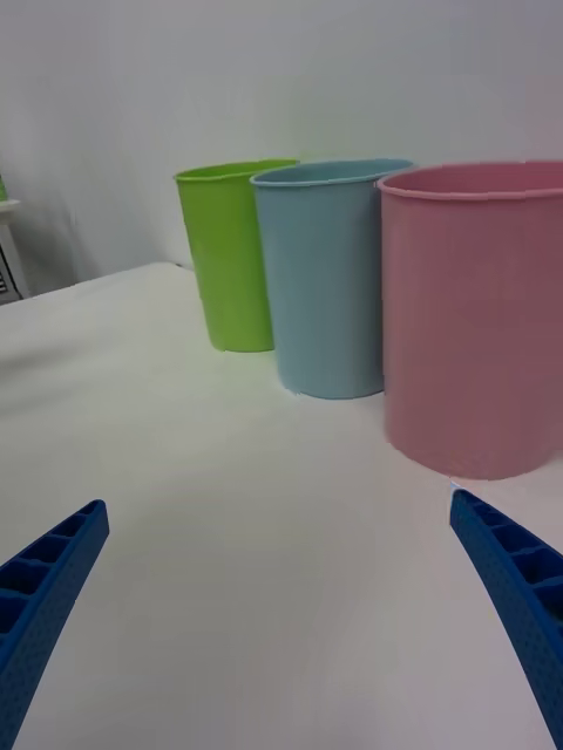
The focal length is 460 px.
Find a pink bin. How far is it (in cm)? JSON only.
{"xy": [474, 283], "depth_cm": 29.8}
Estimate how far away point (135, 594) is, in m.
0.312
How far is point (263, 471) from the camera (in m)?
0.410
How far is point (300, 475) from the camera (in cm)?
40.0
